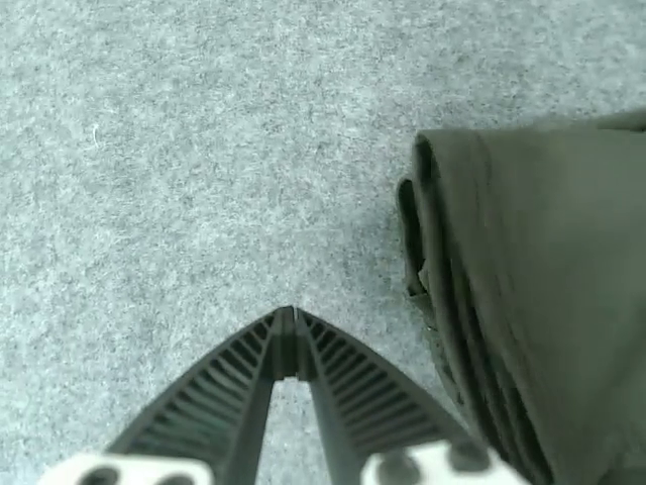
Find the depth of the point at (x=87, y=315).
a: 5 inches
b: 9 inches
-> b
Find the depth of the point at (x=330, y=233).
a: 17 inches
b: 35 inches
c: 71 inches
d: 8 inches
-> d
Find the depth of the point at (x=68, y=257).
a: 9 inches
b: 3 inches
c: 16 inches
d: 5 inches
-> a
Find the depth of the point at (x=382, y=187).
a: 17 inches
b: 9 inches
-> b
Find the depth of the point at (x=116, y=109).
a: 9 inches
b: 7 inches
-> a
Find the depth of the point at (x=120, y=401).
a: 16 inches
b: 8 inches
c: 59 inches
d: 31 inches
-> b
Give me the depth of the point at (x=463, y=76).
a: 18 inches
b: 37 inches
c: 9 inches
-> c
